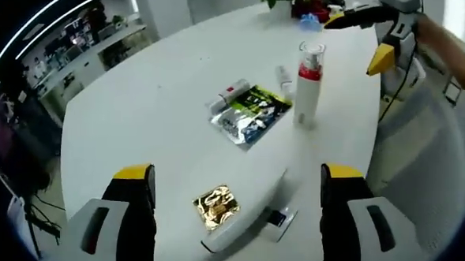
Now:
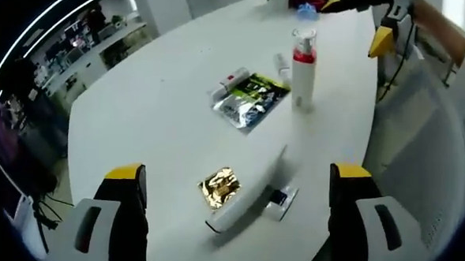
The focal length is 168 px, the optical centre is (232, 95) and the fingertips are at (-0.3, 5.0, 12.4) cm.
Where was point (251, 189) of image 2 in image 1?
[250, 211]
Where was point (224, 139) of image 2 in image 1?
[221, 155]
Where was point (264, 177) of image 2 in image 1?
[264, 199]
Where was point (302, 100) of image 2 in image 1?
[305, 117]
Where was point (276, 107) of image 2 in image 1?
[277, 123]
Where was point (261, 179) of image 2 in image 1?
[261, 200]
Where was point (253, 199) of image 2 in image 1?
[252, 220]
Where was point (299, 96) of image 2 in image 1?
[302, 113]
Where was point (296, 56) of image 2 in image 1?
[302, 72]
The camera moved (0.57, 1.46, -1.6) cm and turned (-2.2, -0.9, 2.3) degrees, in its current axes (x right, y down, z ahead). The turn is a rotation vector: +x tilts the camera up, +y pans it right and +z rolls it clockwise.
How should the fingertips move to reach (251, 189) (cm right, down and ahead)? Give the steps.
Match in image 1: (250, 211)
Lens distortion: too large to triangulate
Estimated depth: about 19.6 cm
Right of the camera: about 2.5 cm
Down from the camera: about 12.6 cm
From the fingertips = (right, down, depth) - fingertips = (2.5, 12.6, 19.6) - (-0.3, 5.0, 12.4) = (2.8, 7.6, 7.2) cm
Between the fingers? no
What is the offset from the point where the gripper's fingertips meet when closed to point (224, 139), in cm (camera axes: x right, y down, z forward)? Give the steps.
Match in image 1: (221, 155)
Lens distortion: small
Without the rotation = (221, 155) rotated by (2.2, 0.9, -2.3) degrees = (226, 148)
Shift in y = 148 - 139 = 9 px, too small to triangulate
Estimated depth: about 31.6 cm
Right of the camera: about -1.6 cm
Down from the camera: about 8.5 cm
From the fingertips = (right, down, depth) - fingertips = (-1.6, 8.5, 31.6) - (-0.3, 5.0, 12.4) = (-1.3, 3.5, 19.2) cm
Between the fingers? no
